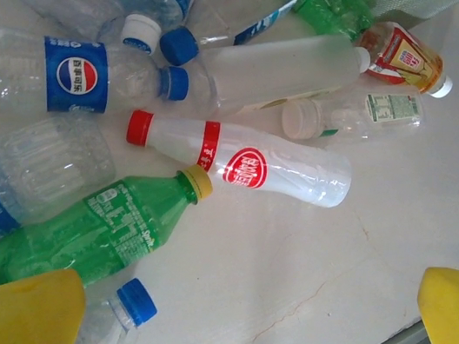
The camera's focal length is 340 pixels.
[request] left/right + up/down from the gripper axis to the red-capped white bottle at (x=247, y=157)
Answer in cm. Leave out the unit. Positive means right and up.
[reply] (-0.1, -5.2)
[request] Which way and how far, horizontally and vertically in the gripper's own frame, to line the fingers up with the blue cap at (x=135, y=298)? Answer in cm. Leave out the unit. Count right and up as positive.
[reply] (-8.2, -12.5)
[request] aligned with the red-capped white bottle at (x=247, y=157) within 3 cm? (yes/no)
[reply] No.
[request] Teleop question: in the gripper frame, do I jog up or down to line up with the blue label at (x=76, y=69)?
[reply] up
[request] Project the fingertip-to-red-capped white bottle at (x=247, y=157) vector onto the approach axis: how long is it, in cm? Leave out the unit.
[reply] 19.3
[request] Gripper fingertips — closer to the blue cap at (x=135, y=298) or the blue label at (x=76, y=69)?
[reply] blue cap
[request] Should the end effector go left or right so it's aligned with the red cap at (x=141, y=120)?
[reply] left
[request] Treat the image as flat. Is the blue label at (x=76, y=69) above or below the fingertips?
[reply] Above.
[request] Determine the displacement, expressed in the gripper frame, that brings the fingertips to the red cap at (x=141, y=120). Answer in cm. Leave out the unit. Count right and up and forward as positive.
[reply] (-8.9, -2.2, 20.1)
